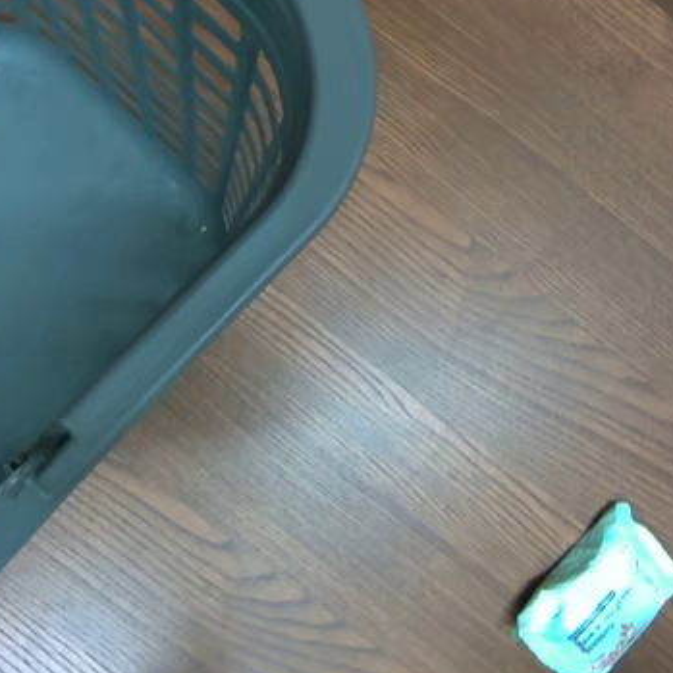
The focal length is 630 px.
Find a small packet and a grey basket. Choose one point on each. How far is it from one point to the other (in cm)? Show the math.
Small packet: at (598, 600), depth ≈ 44.8 cm
Grey basket: at (26, 168), depth ≈ 43.9 cm
Gap in the image plane ≈ 51.2 cm
Depth gap = 44.8 - 43.9 = 0.9 cm
Distance = sqrt(gap in the image plane^2 + depth gap^2) = sqrt(51.2^2 + 0.9^2) = 51.2 cm
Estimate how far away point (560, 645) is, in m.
0.445
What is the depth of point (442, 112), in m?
0.481
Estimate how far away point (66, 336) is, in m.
0.437
